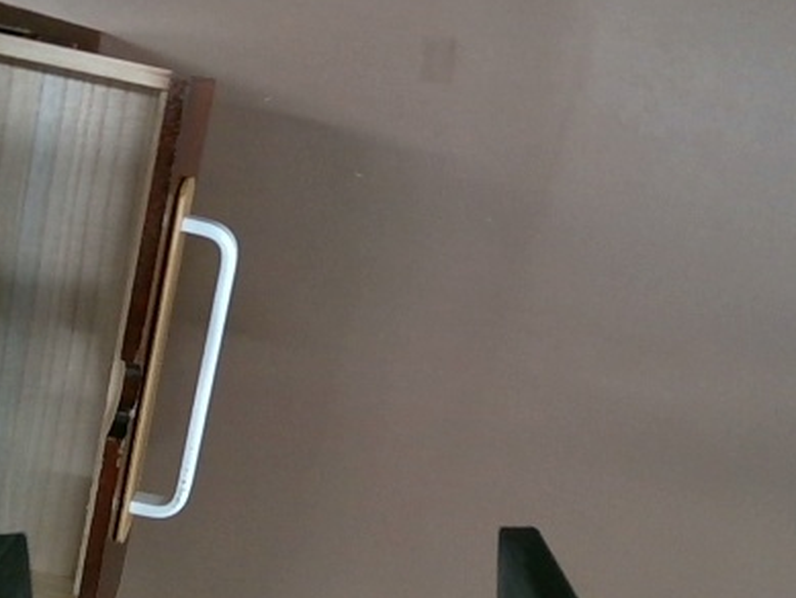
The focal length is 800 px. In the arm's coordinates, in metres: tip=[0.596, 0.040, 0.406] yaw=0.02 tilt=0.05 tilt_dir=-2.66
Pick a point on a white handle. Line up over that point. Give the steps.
White handle: pixel (158, 506)
Going straight down, the gripper lands at: (323, 215)
Error right in the image ≈ -0.087 m
Error up in the image ≈ -0.136 m
Image right, in the arm's axes = (cos(yaw), sin(yaw)) = (cos(0.02), sin(0.02)) = (1.000, 0.020)
Image up, in the arm's axes = (-sin(yaw), cos(yaw)) = (-0.020, 1.000)
Move = error right × image right + error up × image up = -0.087 × (1.000, 0.020) + (-0.136) × (-0.020, 1.000) = (-0.084, -0.138) m
New position = tip + move = (0.596, 0.040) + (-0.084, -0.138) = (0.512, -0.098) m
Distance to move = √((-0.084)² + (-0.138)²) = 0.162 m
Lined up before moving (within 0.02 m)? 0.162 ≥ 0.02, so no
